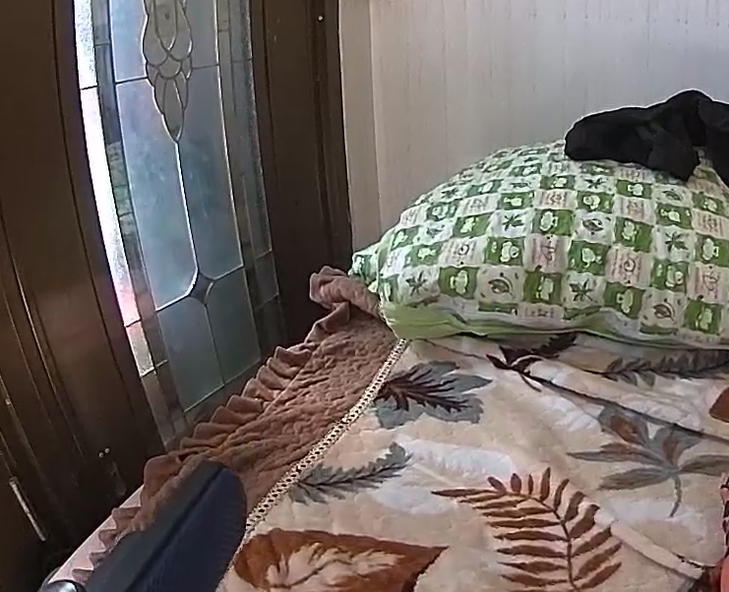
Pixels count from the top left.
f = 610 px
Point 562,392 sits 24.6 inches from the camera.
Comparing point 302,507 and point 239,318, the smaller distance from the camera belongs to point 302,507.
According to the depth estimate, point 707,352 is 25.7 inches from the camera.
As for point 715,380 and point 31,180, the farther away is point 31,180.
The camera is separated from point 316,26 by 44.8 inches.
